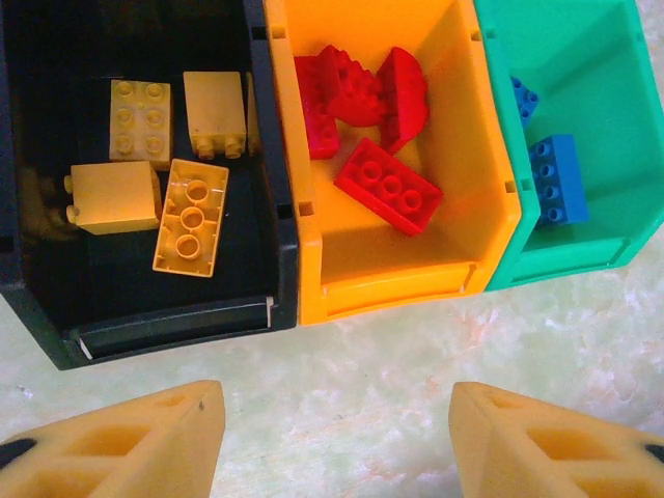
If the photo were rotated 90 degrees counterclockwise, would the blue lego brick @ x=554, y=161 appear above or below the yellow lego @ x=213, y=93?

above

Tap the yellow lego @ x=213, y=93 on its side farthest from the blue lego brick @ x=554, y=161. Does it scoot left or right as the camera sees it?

right

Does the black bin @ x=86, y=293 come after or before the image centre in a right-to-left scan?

after

